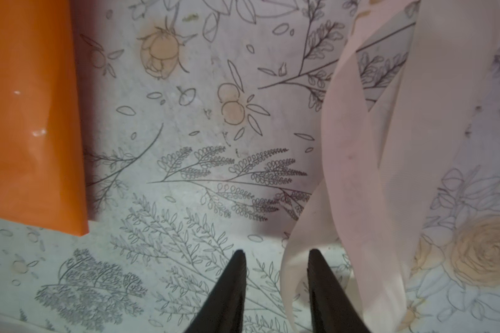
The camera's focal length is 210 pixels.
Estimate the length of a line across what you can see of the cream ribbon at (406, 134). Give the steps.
Real size ≈ 6.1 cm
Opposite edges: (325, 96), (453, 156)
Apparent size = √((453 - 325)² + (156 - 96)²) = 141 px
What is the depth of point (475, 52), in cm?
8.1
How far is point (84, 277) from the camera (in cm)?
12.6
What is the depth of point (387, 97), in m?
0.088
